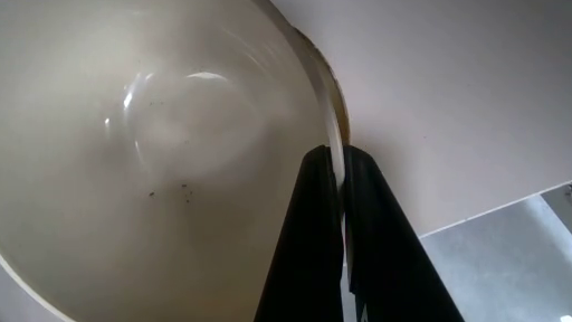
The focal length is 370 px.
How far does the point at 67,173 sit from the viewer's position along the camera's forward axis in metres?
0.181

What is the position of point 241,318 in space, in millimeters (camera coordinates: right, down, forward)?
(-19, 68, 159)

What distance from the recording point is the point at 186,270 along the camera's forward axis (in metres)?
0.183

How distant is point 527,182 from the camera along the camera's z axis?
17.3cm

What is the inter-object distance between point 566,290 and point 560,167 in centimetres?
44.8

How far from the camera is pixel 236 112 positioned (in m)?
0.186

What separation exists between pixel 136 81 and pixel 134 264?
90 mm

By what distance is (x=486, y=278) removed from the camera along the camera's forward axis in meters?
0.527

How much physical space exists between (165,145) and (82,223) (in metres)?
0.053

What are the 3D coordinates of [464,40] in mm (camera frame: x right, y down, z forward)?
(94, -64, 189)

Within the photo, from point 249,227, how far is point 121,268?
2.47 inches

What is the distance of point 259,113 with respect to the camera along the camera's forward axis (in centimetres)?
18.2

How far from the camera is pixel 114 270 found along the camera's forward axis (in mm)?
177

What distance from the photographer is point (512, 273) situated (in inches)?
20.23

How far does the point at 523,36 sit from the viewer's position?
17.9 cm

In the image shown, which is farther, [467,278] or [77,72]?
[467,278]

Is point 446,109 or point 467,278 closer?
point 446,109

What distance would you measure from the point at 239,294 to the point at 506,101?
0.532 feet

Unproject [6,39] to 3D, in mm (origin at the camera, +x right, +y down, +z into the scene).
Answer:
(-109, -47, 151)

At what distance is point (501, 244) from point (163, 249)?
1.688 feet
